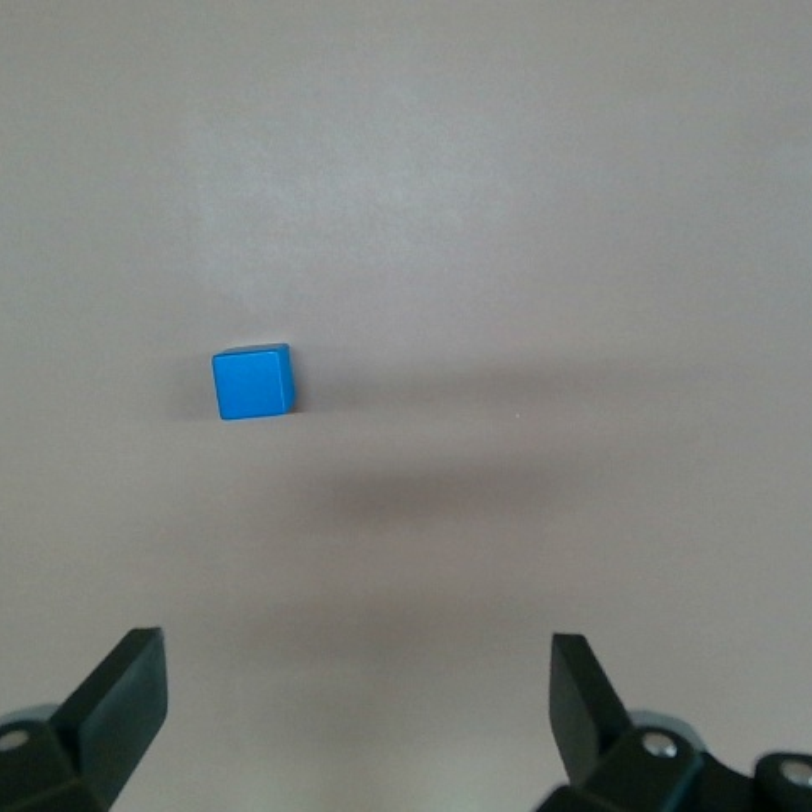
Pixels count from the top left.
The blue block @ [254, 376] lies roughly 34.5 centimeters from the fingertips.
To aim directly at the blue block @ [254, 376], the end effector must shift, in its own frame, up.
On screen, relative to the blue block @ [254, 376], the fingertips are lower.
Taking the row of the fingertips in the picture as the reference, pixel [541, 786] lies below it.
